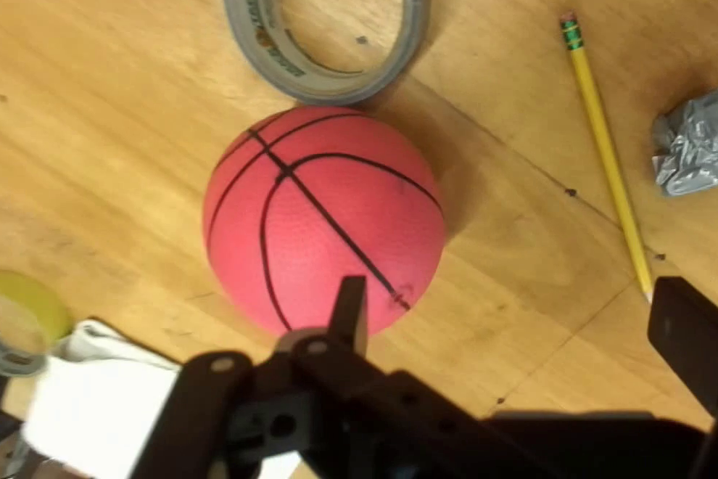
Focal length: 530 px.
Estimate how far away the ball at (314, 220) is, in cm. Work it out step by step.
Actual size: about 10.8 cm
Endpoints: (203, 221), (443, 219)
Size in the image = sqrt((443 - 203)^2 + (221 - 219)^2) = 240 px
Distance = focal length * actual size / size in the image = 530 * 10.8 / 240 = 23.9 cm
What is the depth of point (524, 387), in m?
0.376
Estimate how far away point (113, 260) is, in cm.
37.8
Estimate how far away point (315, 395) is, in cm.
10.8
